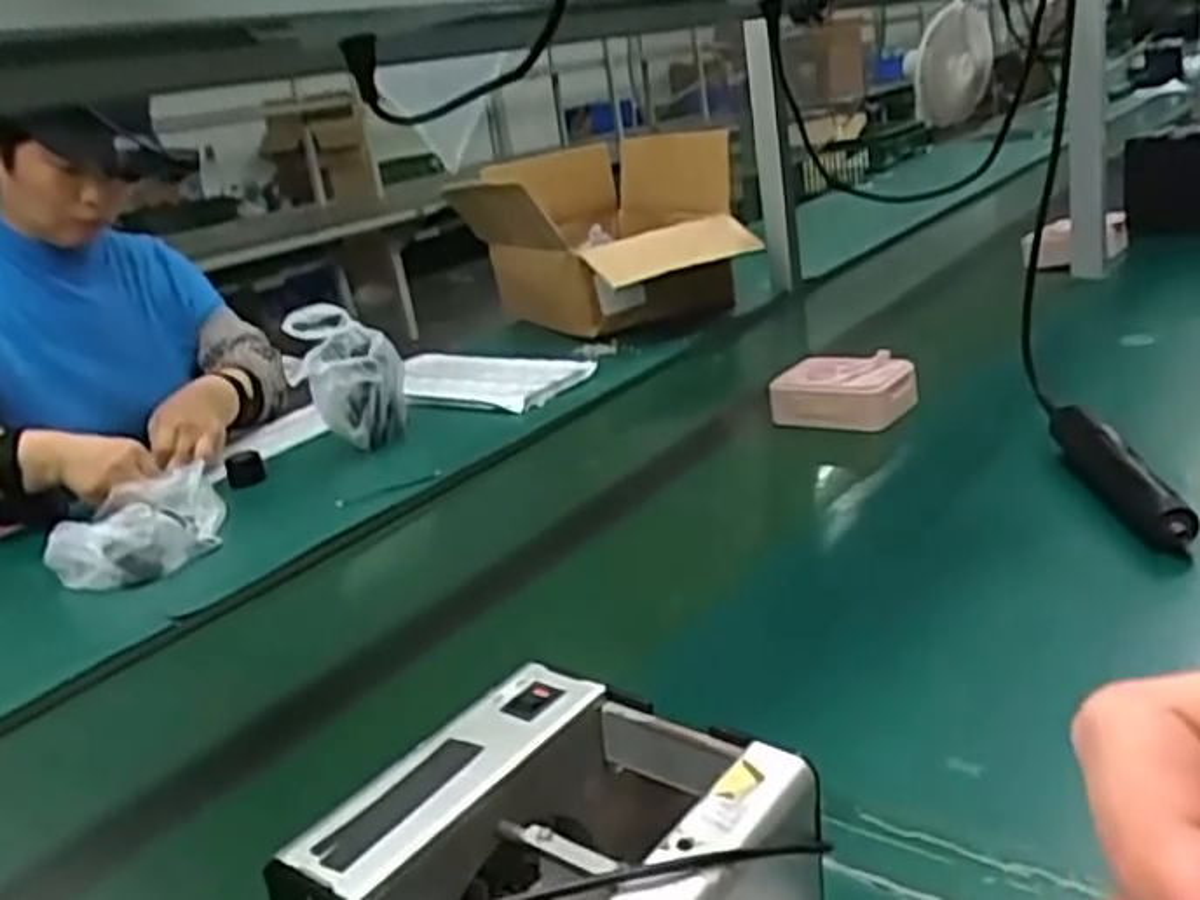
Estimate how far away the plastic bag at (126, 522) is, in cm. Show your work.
Endpoints: (58, 579), (217, 492)
True size ≈ 17.6 cm
Apparent size = √((217 - 58)² + (579 - 492)²) = 181 px
Focal length ≈ 1070 px
Distance = focal length × true size / apparent size = 1070 × 17.6 / 181 = 104.0 cm
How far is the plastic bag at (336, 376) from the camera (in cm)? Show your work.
Endpoints: (321, 303), (383, 446)
True size ≈ 18.0 cm
Apparent size = √((383 - 321)² + (446 - 303)²) = 156 px
Distance = focal length × true size / apparent size = 1070 × 18.0 / 156 = 123.5 cm
